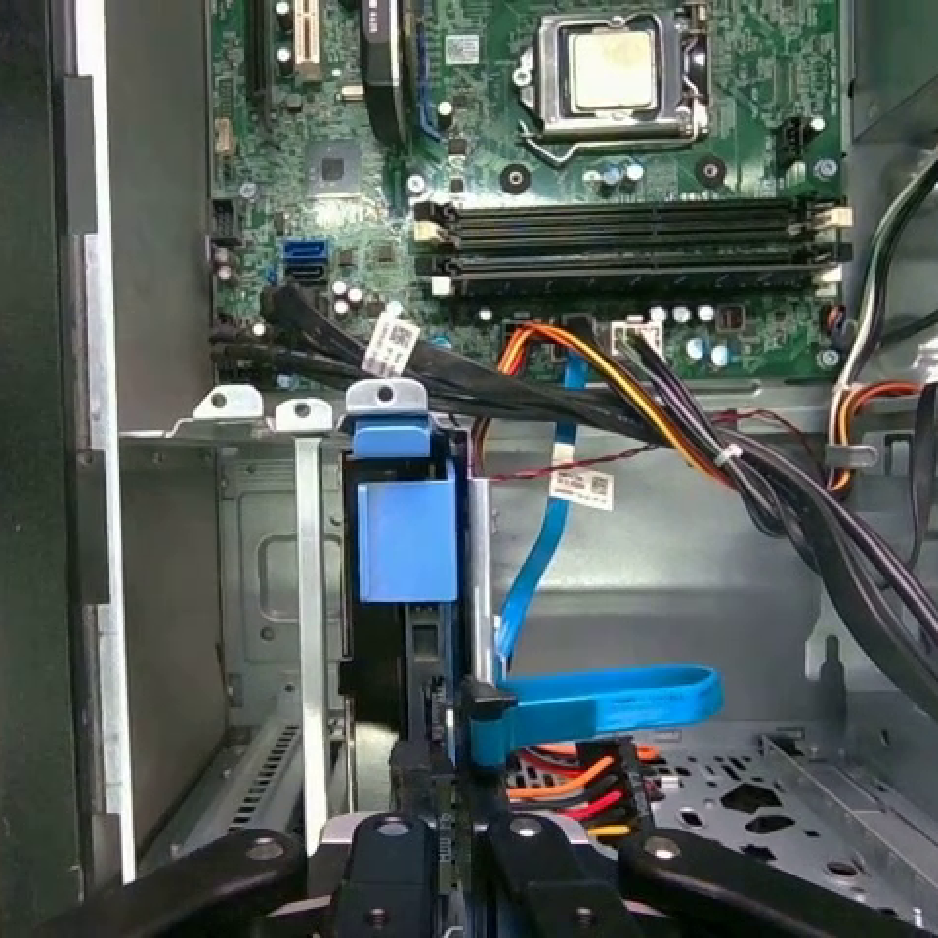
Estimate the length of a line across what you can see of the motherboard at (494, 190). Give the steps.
Real size ≈ 24.4 cm
Edge pixels: (213, 190), (843, 190)
Size in the image = 843 − 213 = 630 px
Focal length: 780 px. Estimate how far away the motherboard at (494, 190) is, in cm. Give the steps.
Distance = focal length × real size ÷ size in the image = 780 × 24.4 ÷ 630 = 30.2 cm
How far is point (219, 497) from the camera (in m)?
0.324
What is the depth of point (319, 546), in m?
0.171
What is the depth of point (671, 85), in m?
0.294
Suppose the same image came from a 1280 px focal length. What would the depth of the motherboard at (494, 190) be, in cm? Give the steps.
Distance = focal length × real size ÷ size in the image = 1280 × 24.4 ÷ 630 = 49.6 cm
